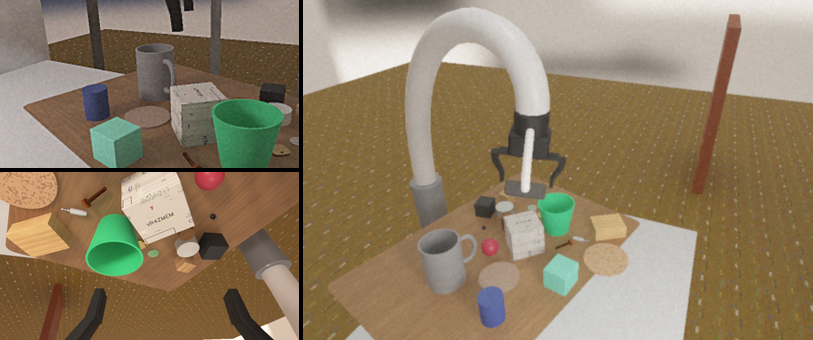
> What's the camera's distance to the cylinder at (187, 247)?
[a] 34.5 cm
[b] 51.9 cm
a
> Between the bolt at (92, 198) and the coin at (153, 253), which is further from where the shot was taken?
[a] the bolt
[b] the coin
b
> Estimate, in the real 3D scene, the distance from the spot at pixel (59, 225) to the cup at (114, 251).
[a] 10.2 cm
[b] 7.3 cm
a
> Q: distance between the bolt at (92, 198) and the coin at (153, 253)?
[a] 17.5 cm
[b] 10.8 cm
a
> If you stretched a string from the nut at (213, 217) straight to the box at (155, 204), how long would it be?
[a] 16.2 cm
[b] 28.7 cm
a
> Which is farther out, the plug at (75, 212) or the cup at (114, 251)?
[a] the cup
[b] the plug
a
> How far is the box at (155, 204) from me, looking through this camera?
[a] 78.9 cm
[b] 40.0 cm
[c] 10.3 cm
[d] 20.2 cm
d
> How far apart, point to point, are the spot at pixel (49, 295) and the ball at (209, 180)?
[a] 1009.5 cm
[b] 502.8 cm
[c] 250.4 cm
c
